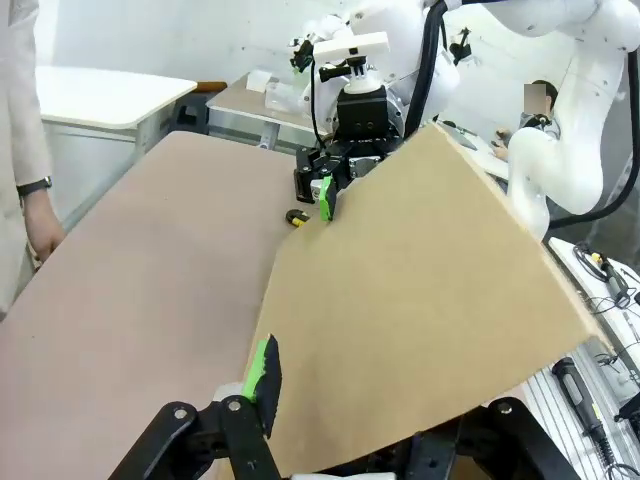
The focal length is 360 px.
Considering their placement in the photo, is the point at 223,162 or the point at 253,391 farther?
the point at 223,162

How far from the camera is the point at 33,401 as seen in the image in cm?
21.2

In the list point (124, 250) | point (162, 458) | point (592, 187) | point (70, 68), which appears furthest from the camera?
point (70, 68)

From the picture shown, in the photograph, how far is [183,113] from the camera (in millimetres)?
2572

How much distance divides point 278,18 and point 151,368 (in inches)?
116.85

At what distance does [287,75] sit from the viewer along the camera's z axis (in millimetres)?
2809

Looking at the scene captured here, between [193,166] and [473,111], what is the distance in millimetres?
3071

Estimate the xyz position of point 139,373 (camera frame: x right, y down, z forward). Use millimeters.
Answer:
(-159, 113, 278)

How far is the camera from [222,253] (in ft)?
1.46

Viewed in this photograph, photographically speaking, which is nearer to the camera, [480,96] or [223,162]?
[223,162]

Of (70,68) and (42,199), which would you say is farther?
(70,68)

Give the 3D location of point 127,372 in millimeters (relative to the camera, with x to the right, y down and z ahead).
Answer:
(-170, 112, 275)

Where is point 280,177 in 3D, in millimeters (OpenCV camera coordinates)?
(-75, -127, 664)

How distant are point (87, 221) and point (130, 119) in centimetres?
43.0

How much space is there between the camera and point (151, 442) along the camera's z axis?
0.268 feet

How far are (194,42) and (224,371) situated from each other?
120.22 inches

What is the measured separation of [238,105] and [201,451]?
63.68 inches

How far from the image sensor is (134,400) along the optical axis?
25.6cm

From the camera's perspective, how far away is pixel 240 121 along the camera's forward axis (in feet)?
9.21

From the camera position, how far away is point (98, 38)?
1.39m

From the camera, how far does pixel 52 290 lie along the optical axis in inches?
12.19

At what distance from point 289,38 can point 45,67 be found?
207.5cm

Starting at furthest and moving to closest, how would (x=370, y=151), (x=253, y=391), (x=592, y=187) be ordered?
(x=592, y=187), (x=370, y=151), (x=253, y=391)
